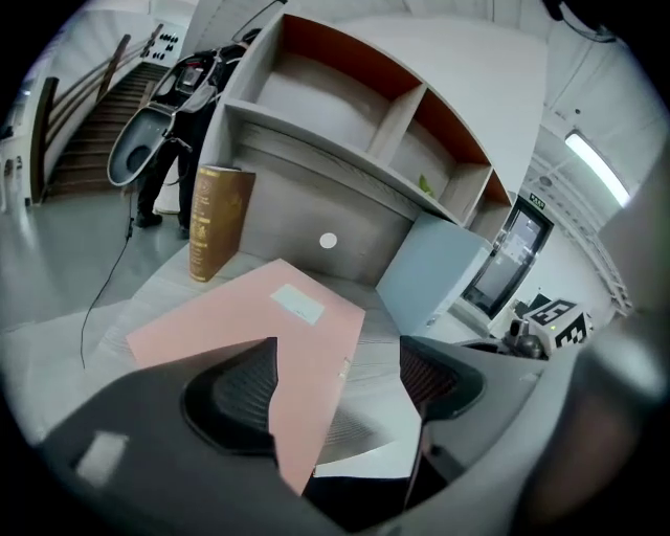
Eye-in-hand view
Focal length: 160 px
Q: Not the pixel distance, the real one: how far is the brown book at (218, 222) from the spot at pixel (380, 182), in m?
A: 0.390 metres
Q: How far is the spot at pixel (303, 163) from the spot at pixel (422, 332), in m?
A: 0.534 metres
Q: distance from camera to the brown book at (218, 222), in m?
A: 0.248 metres
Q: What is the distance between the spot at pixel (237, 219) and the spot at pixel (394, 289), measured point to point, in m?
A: 0.489 metres
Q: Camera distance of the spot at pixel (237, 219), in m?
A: 0.328 metres
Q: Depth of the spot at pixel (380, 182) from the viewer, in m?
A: 0.387 metres
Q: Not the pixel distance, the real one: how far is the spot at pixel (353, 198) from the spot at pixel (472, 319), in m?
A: 3.647 metres
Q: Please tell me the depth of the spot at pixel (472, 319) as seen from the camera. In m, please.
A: 2.527 metres
